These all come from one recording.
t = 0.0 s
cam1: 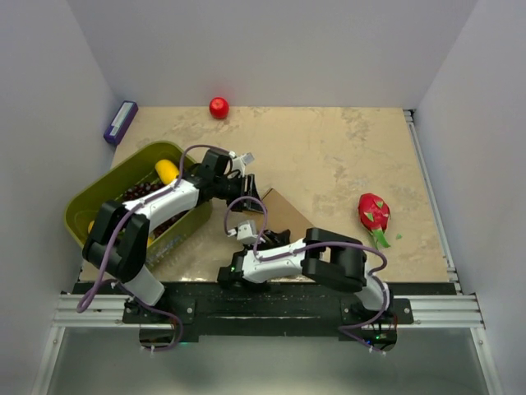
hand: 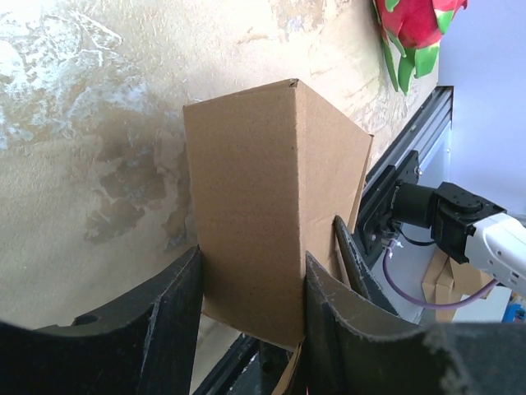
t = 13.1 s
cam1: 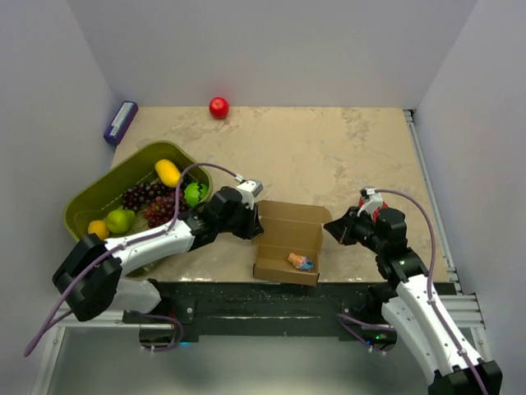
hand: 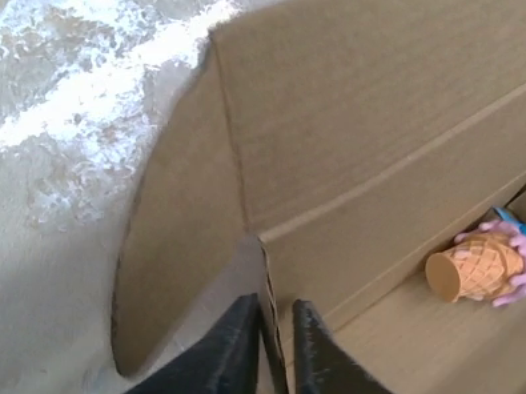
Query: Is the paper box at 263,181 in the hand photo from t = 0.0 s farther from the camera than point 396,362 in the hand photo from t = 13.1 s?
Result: No
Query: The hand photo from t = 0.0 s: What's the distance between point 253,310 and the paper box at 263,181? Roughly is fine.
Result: 52 mm
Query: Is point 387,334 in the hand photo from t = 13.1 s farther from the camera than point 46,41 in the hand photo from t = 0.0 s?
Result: Yes
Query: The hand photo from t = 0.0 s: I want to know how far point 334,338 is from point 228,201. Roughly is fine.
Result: 68 mm
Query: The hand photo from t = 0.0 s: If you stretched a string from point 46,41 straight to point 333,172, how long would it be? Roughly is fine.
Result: 159 mm
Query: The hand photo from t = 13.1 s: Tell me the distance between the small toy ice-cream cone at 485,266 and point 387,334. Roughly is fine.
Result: 56 mm
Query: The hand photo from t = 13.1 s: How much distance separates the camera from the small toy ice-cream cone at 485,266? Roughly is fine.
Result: 220 mm
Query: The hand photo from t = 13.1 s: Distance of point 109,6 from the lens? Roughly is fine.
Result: 208 mm
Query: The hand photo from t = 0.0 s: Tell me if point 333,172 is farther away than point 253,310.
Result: Yes
